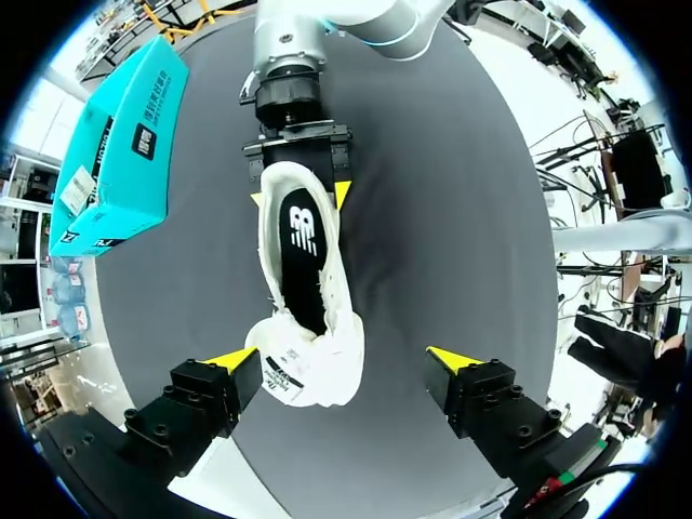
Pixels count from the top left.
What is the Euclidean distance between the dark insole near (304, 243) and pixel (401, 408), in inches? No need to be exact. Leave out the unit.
11

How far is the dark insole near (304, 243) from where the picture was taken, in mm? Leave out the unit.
260

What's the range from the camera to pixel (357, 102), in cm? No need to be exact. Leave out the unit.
30

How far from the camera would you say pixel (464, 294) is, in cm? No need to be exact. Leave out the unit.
30

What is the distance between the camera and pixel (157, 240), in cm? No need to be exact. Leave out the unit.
29

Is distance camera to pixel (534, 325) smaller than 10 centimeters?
no

